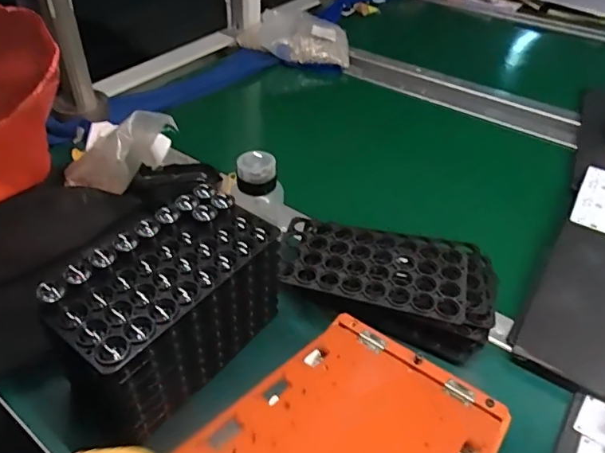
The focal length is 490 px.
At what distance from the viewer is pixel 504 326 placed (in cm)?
52.6

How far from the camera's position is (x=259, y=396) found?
1.191 feet

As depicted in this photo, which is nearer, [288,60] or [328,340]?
[328,340]

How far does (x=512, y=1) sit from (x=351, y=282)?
109.7 cm

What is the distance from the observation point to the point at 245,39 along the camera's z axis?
1.058 m

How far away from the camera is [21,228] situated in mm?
567

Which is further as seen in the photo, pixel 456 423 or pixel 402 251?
pixel 402 251

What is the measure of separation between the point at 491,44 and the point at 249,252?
108.1cm

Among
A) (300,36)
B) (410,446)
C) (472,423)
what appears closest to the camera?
(410,446)

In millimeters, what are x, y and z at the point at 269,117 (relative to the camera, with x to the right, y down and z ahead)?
(-70, -229, 1019)

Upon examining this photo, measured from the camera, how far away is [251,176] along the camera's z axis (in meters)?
0.530

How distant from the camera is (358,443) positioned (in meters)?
0.348

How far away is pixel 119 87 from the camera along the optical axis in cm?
89.3

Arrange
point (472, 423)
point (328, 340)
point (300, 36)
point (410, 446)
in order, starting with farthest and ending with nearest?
1. point (300, 36)
2. point (328, 340)
3. point (472, 423)
4. point (410, 446)

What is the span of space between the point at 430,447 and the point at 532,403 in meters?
0.152

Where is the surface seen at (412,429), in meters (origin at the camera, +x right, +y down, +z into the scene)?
(0.083, 0.154, 0.375)

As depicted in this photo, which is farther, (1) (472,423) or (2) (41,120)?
(2) (41,120)

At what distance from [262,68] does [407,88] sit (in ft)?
0.952

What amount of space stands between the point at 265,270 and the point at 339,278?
88 millimetres

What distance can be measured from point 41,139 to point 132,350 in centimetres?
36.5

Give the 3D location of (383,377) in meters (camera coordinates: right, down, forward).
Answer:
(0.068, 0.130, 0.421)

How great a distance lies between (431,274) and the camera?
507 millimetres

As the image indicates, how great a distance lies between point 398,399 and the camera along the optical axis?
40.1 centimetres
